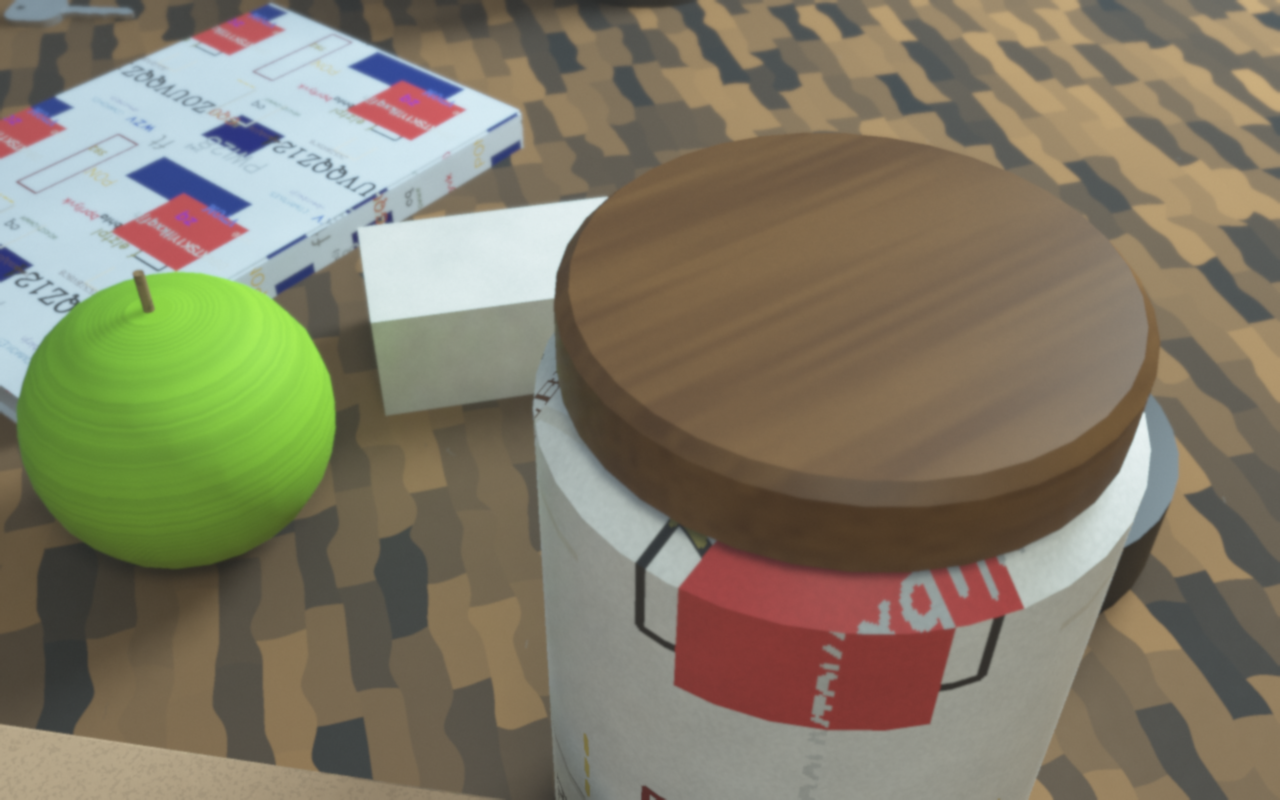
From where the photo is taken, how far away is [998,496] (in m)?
0.147

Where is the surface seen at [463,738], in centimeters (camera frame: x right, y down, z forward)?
(-3.8, 7.4, 28.7)

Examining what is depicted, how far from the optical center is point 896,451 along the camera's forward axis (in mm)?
149

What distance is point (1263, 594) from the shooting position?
0.320m

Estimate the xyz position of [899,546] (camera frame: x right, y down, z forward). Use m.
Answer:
(0.029, 0.017, 0.150)

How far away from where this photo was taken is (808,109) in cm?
49.2

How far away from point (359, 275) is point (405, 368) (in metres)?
0.069

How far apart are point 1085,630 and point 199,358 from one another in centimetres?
19.3

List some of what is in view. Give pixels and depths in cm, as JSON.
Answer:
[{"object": "jar", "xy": [831, 473], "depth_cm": 14.6}, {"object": "book", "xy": [224, 167], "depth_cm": 43.1}]

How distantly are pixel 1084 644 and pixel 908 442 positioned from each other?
0.055m

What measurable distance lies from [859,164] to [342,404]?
211 mm

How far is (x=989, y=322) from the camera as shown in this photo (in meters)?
0.167

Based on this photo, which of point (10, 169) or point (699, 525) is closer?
point (699, 525)

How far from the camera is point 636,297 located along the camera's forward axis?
0.170m

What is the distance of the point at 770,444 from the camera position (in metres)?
0.150

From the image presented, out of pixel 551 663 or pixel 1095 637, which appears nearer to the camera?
pixel 551 663

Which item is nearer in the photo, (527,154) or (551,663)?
(551,663)

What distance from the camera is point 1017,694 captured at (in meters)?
0.173
